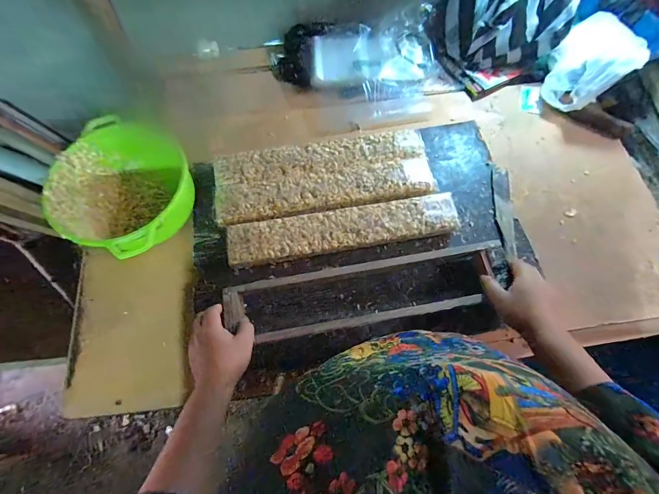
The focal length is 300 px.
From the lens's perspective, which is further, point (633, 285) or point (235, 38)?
point (235, 38)

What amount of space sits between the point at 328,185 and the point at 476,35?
1.462 ft

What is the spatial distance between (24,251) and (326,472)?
195.1cm

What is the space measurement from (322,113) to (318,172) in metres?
0.189

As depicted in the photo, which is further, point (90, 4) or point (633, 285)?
point (90, 4)

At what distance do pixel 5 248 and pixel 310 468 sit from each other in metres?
1.897

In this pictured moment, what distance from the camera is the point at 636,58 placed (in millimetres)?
506

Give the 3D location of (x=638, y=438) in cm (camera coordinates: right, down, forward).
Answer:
(30.4, 18.8, 29.5)

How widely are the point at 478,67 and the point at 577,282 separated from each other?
477 millimetres

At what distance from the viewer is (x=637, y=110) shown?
25.16 inches

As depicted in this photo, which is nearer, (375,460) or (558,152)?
(375,460)

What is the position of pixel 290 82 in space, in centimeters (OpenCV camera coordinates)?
(-8.4, -35.9, 65.5)

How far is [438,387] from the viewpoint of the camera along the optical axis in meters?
0.199

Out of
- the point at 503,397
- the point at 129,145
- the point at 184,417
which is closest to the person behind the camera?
the point at 503,397

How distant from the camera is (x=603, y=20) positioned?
59.4cm

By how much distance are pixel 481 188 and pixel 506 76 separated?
0.295 metres

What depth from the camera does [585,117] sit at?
2.002 feet

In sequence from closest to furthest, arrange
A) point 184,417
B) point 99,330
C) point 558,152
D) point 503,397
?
point 503,397
point 184,417
point 99,330
point 558,152

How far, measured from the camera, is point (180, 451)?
0.319m

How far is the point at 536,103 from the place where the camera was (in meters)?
0.632

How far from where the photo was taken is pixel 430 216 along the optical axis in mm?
490

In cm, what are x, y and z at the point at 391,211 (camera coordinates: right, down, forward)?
(10.3, -5.8, 49.5)

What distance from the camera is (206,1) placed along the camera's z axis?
1.975 feet
